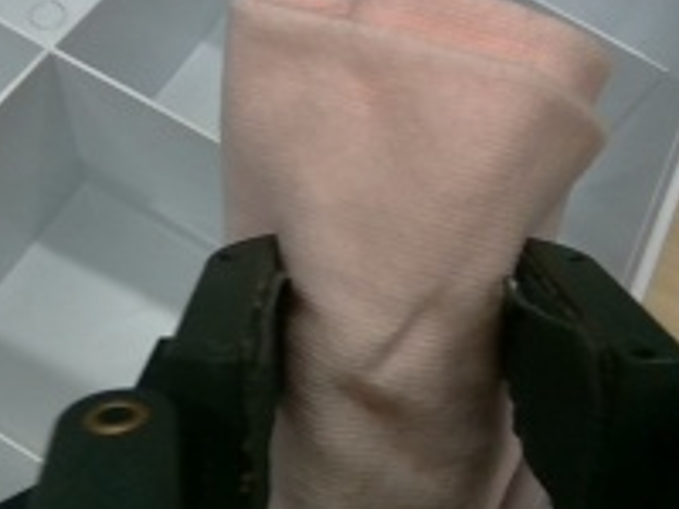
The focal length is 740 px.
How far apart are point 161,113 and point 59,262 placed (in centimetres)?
5.8

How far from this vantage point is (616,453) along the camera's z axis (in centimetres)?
6.8

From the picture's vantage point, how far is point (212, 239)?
0.200 metres

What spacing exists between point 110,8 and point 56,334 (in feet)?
0.268

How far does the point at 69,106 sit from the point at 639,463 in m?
0.153

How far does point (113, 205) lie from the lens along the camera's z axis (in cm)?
20.3

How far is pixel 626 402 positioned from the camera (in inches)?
2.67

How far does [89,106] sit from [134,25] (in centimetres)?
2.9

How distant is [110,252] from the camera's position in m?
0.197

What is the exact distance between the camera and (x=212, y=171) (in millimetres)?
171

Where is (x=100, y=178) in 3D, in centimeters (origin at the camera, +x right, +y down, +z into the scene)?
(-6.5, -2.1, 20.0)

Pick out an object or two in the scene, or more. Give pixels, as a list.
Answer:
- folded pink cloth (409, 100)

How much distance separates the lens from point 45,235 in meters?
0.195

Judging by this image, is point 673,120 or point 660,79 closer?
point 673,120

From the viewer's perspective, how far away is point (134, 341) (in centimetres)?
18.8

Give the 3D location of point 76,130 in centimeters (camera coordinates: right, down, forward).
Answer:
(-6.6, -3.1, 18.4)
